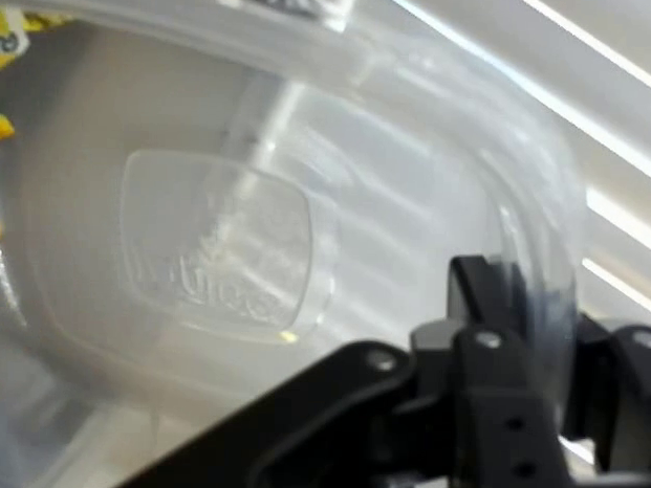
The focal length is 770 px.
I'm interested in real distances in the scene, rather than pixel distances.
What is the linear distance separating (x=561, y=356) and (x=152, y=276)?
5.40 inches

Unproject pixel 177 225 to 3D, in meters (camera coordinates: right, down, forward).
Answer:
(-0.043, -0.005, 0.225)

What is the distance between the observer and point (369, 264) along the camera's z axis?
219 mm

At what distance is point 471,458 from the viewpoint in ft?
0.303

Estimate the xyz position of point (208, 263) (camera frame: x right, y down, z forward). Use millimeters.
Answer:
(-34, 6, 229)

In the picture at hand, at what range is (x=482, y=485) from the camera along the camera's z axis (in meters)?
0.085

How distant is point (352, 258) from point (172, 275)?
0.055m

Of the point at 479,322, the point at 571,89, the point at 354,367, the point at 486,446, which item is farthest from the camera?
the point at 571,89

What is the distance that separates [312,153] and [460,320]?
7.8 cm

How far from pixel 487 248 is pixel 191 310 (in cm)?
9.8

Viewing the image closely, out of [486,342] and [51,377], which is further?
[51,377]

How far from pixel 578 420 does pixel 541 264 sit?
0.033m

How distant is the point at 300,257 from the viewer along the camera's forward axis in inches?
8.82

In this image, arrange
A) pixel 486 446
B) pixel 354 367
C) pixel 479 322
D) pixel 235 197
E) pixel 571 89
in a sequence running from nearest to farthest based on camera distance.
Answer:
pixel 486 446, pixel 354 367, pixel 479 322, pixel 235 197, pixel 571 89

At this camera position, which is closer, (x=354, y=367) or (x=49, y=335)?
(x=354, y=367)

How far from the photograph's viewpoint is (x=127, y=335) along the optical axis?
0.242 m

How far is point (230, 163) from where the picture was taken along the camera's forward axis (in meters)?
0.213

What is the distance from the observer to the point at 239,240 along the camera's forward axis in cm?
22.4

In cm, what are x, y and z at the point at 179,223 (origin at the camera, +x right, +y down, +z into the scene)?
(-4.2, -0.6, 22.4)

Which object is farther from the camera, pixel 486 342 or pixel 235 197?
pixel 235 197

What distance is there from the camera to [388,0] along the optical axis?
76.1 cm

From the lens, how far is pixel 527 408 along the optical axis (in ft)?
0.328
